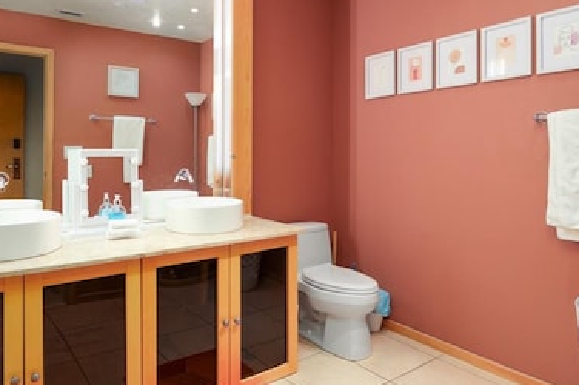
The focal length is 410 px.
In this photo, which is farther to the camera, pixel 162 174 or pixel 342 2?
pixel 342 2

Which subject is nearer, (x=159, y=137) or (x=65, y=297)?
(x=65, y=297)

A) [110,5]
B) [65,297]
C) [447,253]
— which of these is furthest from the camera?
[447,253]

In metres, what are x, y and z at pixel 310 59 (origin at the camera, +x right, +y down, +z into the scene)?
(0.14, -0.96, 2.90)

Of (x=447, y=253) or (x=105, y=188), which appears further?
(x=447, y=253)

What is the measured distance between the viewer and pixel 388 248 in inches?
110

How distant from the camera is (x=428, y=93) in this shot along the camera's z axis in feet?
8.22

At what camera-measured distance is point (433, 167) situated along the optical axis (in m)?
2.52

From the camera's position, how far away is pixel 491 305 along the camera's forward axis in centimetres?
233

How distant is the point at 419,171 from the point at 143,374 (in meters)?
1.87

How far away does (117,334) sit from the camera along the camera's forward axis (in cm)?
165

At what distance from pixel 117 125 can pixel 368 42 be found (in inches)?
68.6

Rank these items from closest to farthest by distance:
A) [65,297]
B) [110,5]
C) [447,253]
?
[65,297], [110,5], [447,253]

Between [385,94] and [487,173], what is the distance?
0.81 metres

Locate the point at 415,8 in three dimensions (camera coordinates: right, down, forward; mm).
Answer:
(767, -1141, 2525)

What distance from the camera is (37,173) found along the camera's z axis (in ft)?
6.20

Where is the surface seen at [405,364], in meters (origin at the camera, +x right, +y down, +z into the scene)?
(0.64, 0.94, 2.41)

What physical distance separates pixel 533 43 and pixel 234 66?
158 centimetres

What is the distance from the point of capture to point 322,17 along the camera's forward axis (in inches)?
116

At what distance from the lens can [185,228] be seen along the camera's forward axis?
6.58ft

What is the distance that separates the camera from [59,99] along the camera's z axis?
1927 mm

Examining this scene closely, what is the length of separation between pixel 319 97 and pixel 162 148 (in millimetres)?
1243

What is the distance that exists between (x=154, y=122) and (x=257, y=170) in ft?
2.44
